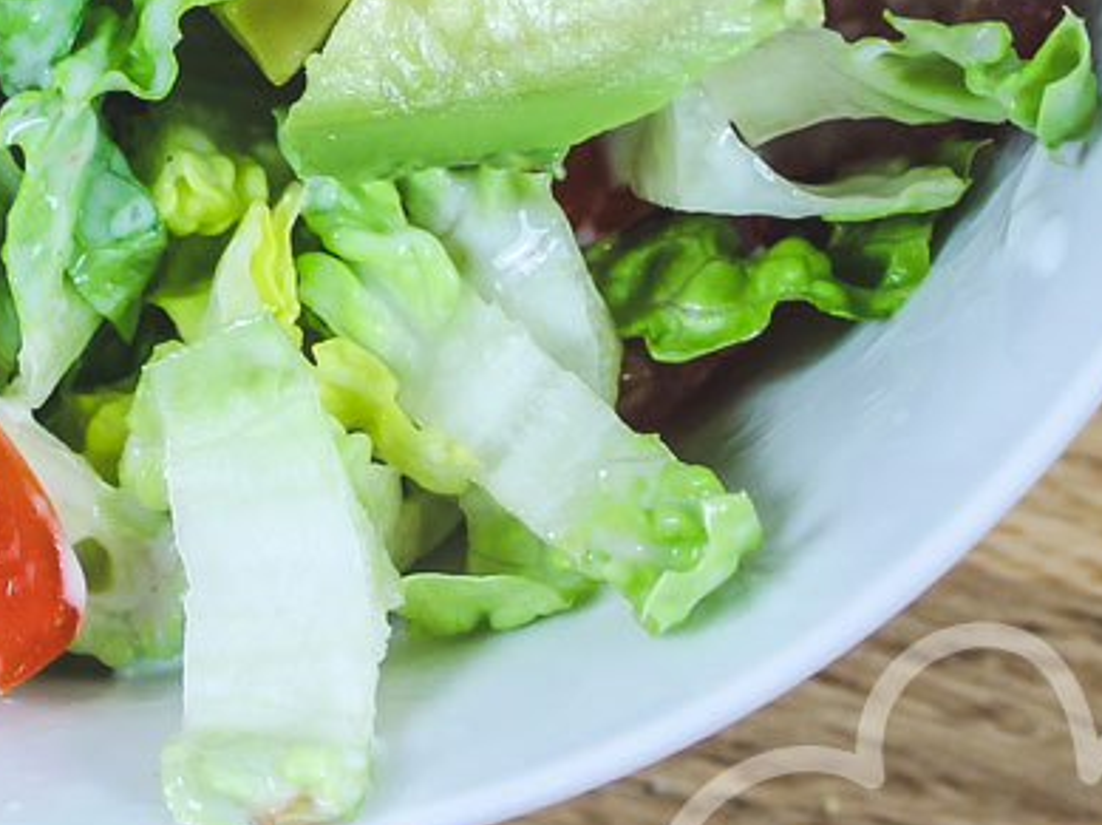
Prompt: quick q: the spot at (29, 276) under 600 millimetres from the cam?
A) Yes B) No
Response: A

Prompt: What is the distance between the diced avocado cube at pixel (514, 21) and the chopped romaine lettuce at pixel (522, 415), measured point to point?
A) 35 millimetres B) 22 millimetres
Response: A

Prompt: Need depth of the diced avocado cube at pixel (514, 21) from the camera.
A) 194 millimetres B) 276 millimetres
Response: B

